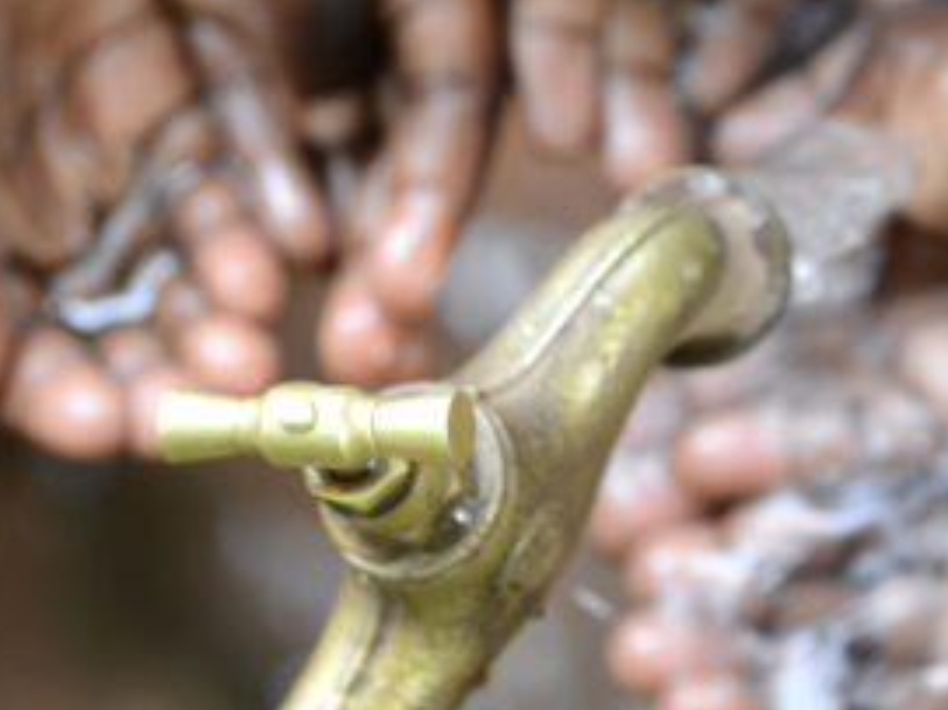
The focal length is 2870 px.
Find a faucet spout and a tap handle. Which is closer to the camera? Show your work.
Faucet spout: at (522, 473), depth: about 40.0 cm
Tap handle: at (323, 424), depth: about 35.5 cm
Comparison: 35.5 < 40.0
Answer: tap handle
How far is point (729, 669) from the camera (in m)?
0.537
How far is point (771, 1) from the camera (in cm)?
58.7
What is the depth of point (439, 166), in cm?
56.3
